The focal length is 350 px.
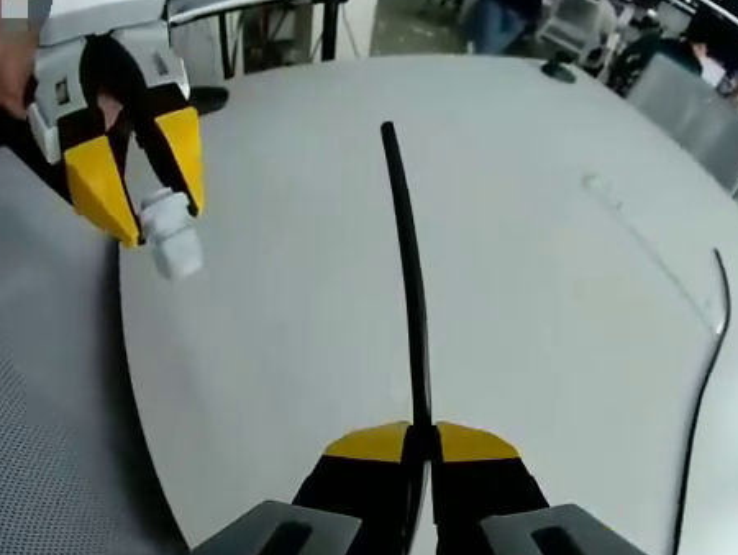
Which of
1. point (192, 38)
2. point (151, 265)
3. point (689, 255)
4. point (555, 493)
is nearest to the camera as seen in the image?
point (555, 493)

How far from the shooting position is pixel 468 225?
339 mm

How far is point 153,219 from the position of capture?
10.7 centimetres

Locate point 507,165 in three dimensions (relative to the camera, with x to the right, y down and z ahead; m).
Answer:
(0.180, -0.147, 0.412)

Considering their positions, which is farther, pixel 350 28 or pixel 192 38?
pixel 350 28

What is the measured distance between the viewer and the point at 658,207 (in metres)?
0.415

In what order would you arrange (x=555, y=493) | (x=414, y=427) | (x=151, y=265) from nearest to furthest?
1. (x=414, y=427)
2. (x=555, y=493)
3. (x=151, y=265)

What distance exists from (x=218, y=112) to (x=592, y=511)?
2.053ft

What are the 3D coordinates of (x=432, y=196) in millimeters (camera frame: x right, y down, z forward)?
(67, -87, 360)

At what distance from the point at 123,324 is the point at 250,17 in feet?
7.407

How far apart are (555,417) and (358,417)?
0.498 feet

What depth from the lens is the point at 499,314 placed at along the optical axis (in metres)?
0.282

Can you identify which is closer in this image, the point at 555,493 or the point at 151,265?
the point at 555,493

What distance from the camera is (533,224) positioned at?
1.154 ft

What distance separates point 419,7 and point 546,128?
172.25 inches

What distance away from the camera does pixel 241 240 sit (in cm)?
30.5

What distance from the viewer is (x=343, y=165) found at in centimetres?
37.8

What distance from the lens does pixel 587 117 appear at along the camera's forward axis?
573 millimetres

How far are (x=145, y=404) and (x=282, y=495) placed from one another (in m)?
0.122

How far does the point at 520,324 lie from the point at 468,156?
238mm

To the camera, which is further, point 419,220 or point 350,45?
point 350,45

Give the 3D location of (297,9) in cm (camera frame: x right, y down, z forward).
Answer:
(-50.4, -164.8, 166.2)

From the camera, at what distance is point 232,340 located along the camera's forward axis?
250 mm
